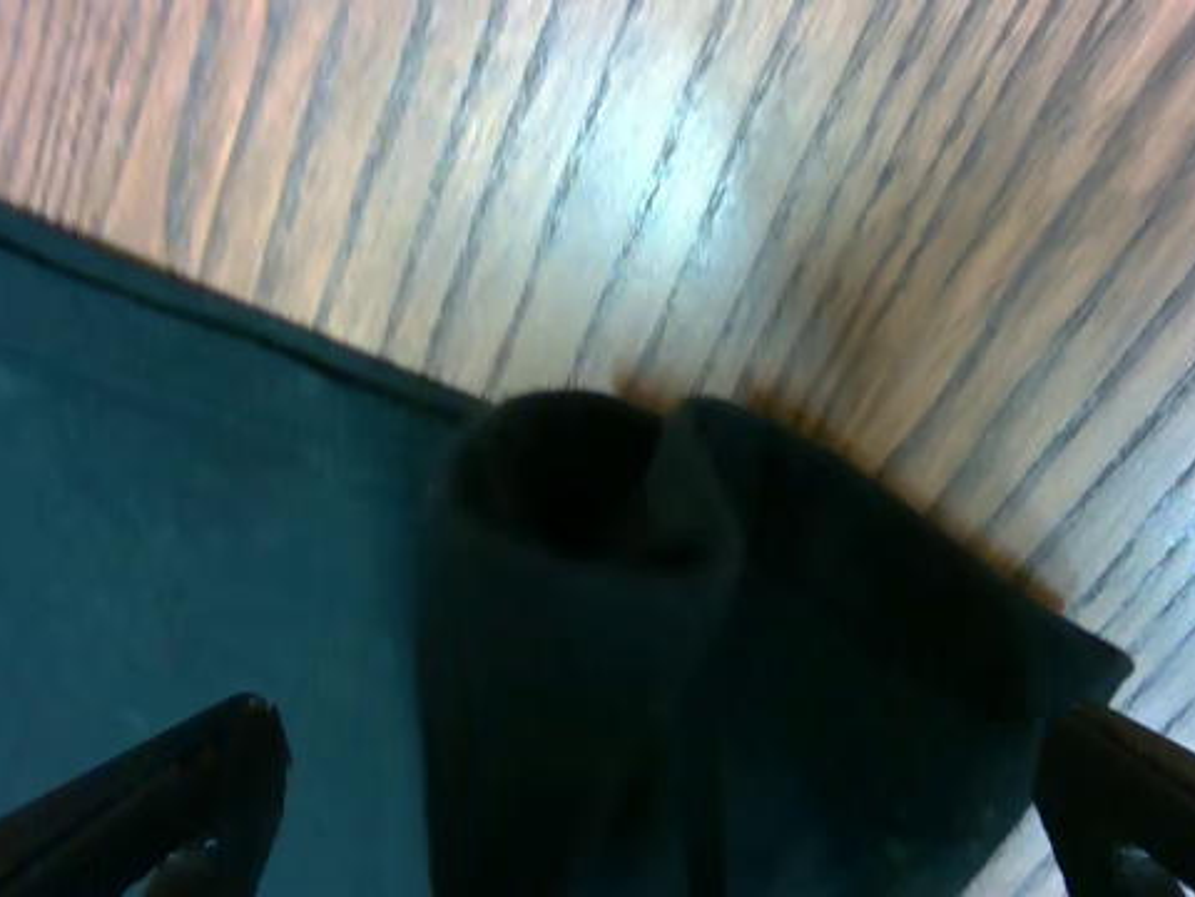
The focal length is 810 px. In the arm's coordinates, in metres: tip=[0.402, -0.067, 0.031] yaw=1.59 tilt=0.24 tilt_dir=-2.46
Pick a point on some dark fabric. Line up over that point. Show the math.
Dark fabric: at (743, 683)
Going straight down, the gripper lands at: (688, 631)
Gap right in the picture ≈ 0.009 m
Gap up in the picture ≈ -0.011 m
Picture right, in the arm's axes = (cos(yaw), sin(yaw)) = (cos(1.59), sin(1.59)) = (-0.019, 1.000)
Picture up, in the arm's axes = (-sin(yaw), cos(yaw)) = (-1.000, -0.019)
Move = gap right × picture right + gap up × picture up = 0.009 × (-0.019, 1.000) + (-0.011) × (-1.000, -0.019) = (0.011, 0.009) m
Goal = tip + move = (0.402, -0.067) + (0.011, 0.009) = (0.413, -0.058) m
Length of the move = √(0.011² + 0.009²) = 0.014 m
Lined up to begin with (within 0.02 m)? 0.014 < 0.02, so yes
